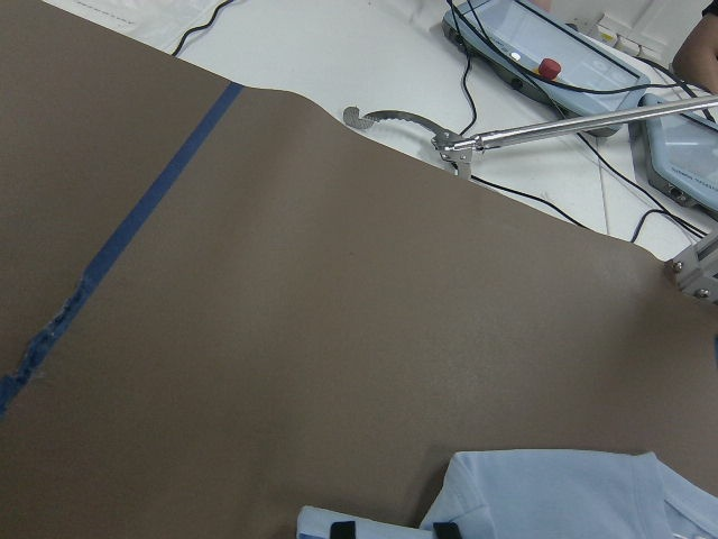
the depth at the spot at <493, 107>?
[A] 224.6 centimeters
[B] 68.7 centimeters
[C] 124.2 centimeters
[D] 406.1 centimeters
B
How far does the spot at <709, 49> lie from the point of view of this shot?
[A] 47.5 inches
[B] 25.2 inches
A
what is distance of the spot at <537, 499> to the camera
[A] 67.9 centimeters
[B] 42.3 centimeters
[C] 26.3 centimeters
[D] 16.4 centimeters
C
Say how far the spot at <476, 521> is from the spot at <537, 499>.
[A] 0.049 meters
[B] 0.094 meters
A
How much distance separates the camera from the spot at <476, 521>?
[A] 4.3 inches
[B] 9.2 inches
B
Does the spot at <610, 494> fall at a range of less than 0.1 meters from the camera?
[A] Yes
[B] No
B
